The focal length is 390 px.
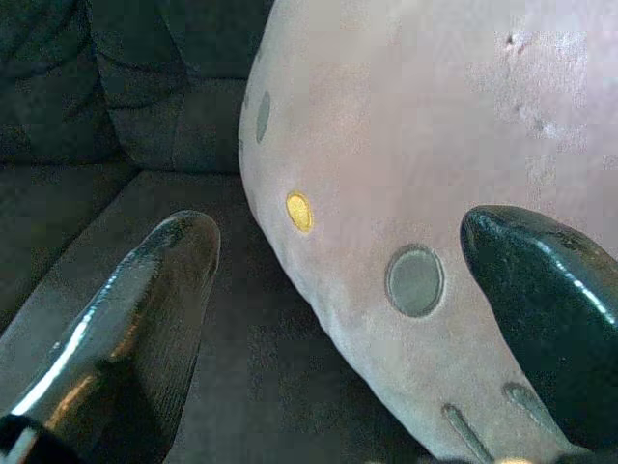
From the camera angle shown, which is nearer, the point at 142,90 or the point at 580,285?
the point at 580,285

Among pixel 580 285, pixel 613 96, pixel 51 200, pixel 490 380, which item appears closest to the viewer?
pixel 580 285

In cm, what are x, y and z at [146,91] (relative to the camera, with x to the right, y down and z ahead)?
(-21.0, -17.3, 49.4)

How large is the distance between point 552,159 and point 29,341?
456 mm

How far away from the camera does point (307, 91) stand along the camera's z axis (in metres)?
0.248

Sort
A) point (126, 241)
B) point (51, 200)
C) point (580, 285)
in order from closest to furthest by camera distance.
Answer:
point (580, 285), point (126, 241), point (51, 200)

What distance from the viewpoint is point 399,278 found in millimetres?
179

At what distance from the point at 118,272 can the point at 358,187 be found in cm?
14.3

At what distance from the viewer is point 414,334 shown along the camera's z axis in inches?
6.95

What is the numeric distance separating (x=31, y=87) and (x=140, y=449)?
62.7cm

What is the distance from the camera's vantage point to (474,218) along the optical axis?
0.098 m

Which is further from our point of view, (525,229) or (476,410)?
(476,410)

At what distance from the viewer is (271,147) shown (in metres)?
0.289

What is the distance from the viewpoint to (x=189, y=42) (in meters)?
0.438

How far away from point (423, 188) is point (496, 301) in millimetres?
78

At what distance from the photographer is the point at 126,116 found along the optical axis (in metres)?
0.525

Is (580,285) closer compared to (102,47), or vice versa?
(580,285)

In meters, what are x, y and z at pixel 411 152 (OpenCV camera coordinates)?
(0.043, -0.032, 0.166)

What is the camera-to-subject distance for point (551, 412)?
0.074m

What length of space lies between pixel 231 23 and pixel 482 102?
13.77 inches

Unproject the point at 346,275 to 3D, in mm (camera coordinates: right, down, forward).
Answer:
(20, 27, 213)

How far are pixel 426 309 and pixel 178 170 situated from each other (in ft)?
1.491

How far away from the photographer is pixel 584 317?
6.3 centimetres
